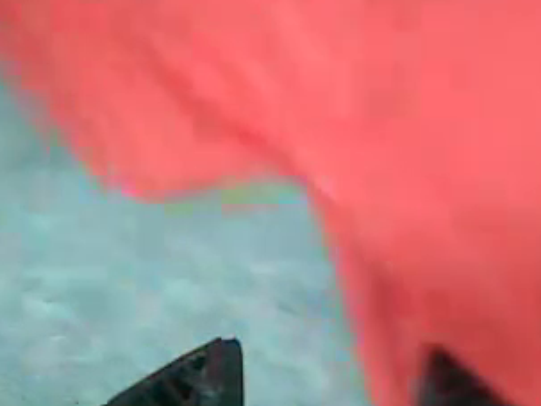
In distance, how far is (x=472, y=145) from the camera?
0.613ft

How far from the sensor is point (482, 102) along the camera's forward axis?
184 mm

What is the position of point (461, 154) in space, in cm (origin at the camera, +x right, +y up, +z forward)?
(4.5, 1.1, 18.7)

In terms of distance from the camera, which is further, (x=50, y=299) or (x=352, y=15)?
(x=50, y=299)

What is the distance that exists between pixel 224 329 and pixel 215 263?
0.061 ft

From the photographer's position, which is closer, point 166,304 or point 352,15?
point 352,15

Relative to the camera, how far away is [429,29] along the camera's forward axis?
0.179 meters

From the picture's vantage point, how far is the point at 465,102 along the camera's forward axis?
0.603 ft

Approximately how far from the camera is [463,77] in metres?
0.182

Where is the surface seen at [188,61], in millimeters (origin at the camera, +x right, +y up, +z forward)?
(-18, 31, 180)

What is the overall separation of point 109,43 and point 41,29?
0.048ft

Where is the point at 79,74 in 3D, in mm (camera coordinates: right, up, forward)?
(-42, 28, 181)

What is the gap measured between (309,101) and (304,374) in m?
0.072

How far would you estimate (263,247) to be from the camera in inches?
7.68

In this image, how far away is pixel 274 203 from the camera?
191mm

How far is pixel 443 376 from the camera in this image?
0.389ft

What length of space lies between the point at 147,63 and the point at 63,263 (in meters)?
0.054

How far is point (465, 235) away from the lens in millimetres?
189

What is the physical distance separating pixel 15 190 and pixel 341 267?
0.261 feet
